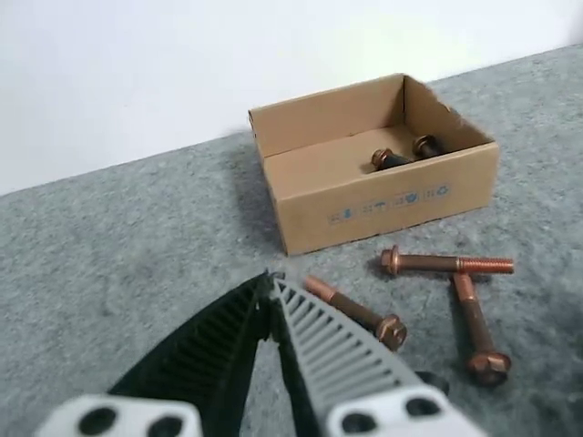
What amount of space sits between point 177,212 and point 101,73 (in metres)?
0.163

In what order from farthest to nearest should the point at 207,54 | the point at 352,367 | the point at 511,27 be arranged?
1. the point at 511,27
2. the point at 207,54
3. the point at 352,367

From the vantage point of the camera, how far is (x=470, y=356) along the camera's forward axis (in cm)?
20.3

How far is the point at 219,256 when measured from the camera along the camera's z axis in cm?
30.5

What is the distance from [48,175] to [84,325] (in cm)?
23.9

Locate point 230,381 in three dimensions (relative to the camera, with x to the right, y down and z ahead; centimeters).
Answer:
(-1.3, 3.5, 8.8)

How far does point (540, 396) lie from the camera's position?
190mm

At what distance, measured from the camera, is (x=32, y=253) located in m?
0.351

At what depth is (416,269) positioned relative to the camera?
0.253 metres

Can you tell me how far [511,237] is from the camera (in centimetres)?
26.9

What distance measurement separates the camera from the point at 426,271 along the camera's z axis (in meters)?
0.259

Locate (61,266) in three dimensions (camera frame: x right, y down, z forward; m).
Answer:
(-0.184, 0.037, 0.330)

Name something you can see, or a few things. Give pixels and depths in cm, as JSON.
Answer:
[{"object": "white wall", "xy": [182, 74], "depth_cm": 41.4}]

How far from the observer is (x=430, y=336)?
0.224 meters

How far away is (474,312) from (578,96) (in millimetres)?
293

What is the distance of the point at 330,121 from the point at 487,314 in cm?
23.2

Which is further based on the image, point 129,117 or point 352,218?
point 129,117

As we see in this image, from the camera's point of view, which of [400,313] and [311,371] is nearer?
[311,371]
